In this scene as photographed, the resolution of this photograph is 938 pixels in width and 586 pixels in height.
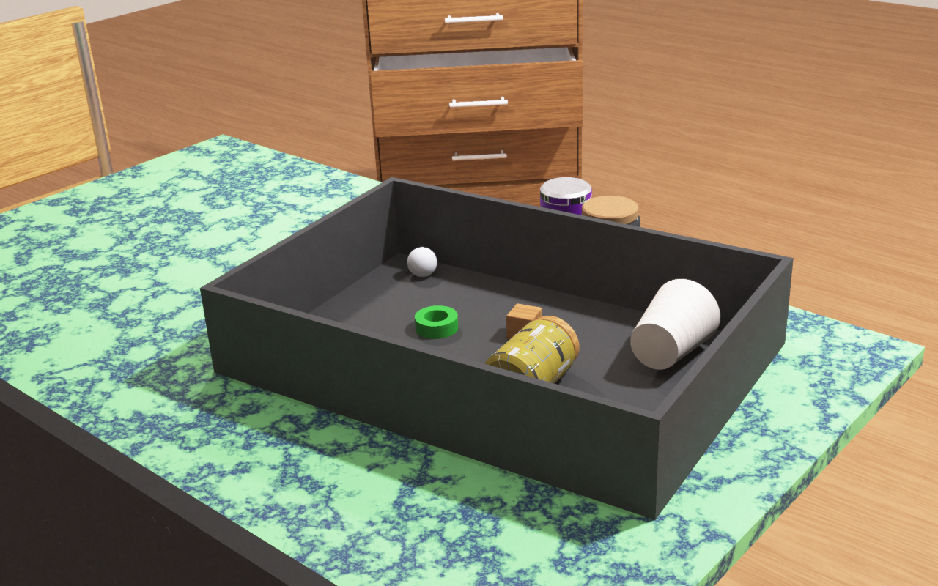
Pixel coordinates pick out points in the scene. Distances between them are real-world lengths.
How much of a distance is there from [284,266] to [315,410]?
0.768 feet

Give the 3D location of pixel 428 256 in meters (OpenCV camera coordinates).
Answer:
(-0.058, -0.053, 1.628)

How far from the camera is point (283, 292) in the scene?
1512 mm

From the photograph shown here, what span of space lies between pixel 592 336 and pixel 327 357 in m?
0.360

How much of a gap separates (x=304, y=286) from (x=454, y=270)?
9.24 inches

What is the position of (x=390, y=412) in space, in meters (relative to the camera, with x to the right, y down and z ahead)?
(-0.089, 0.136, 1.298)

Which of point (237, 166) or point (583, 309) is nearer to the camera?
point (583, 309)

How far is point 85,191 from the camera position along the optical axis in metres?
2.010

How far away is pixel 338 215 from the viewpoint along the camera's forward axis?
1.577 m

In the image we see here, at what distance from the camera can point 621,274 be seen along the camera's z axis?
1.525 m

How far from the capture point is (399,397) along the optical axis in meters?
1.278

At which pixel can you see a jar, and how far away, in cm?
[539,350], 132.0 cm

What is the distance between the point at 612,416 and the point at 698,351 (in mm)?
345

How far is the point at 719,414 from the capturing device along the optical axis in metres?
1.267

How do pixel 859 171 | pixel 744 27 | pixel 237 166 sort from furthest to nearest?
1. pixel 744 27
2. pixel 859 171
3. pixel 237 166

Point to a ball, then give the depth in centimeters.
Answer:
[422, 261], 162.4 centimeters

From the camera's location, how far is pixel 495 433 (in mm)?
1221

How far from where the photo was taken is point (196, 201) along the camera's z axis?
1.950m

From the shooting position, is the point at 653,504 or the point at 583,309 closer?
the point at 653,504
